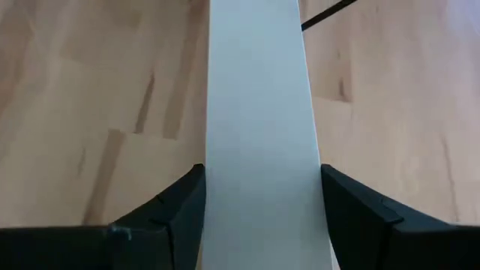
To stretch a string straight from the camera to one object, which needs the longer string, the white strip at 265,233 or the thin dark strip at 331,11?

the thin dark strip

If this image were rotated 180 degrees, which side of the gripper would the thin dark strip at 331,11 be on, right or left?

left

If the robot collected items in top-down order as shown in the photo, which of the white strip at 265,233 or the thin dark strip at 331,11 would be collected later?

the white strip

